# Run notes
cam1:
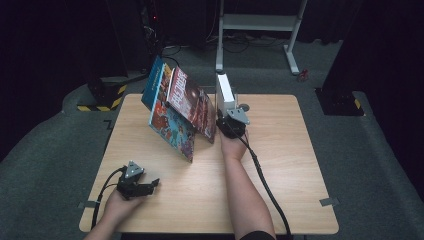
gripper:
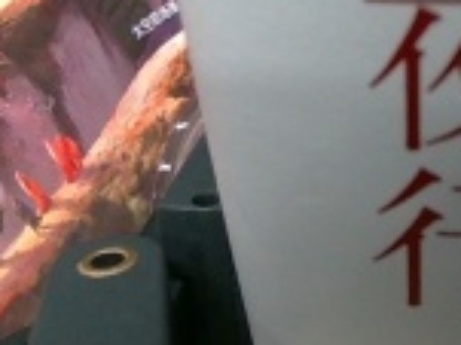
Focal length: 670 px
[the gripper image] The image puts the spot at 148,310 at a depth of 70 mm.
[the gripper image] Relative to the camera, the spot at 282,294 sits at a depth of 67 mm.
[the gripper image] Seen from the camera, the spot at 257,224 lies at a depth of 64 mm.
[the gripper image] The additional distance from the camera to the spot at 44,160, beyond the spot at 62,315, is 91 mm.
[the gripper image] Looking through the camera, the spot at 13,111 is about 159 mm away.
